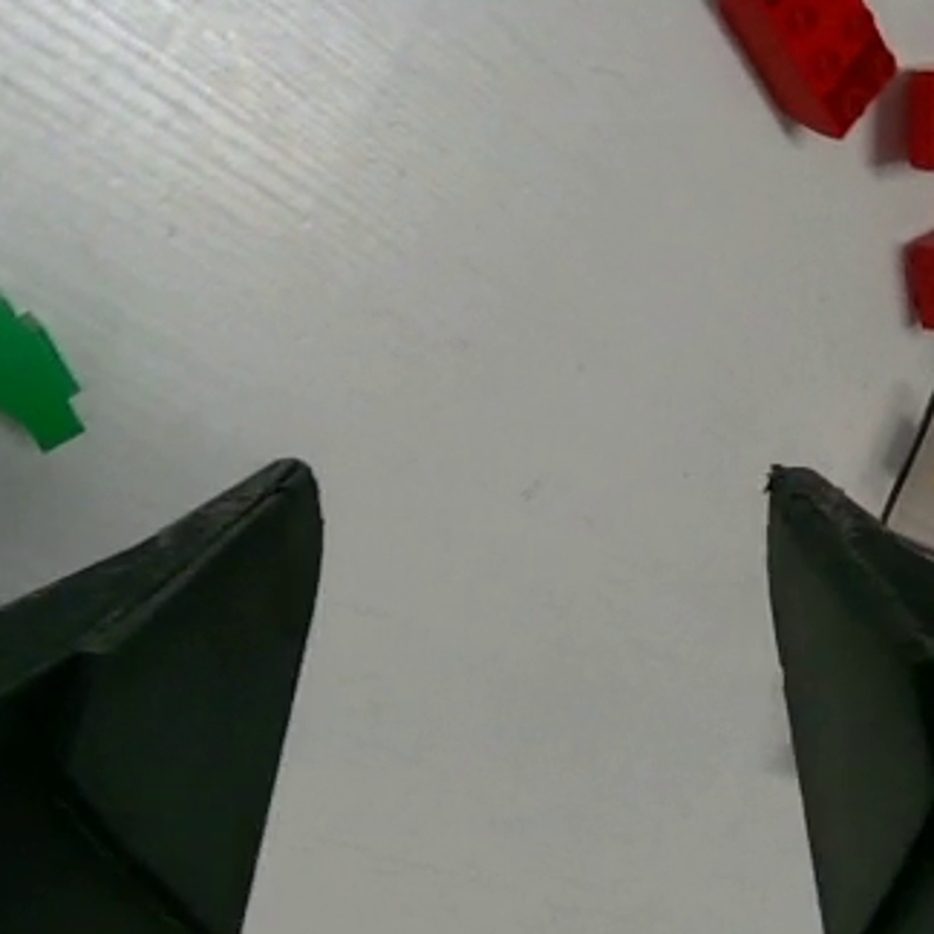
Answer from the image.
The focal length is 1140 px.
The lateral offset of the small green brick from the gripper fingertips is 11 centimetres to the left.
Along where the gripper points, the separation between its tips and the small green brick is 6 centimetres.
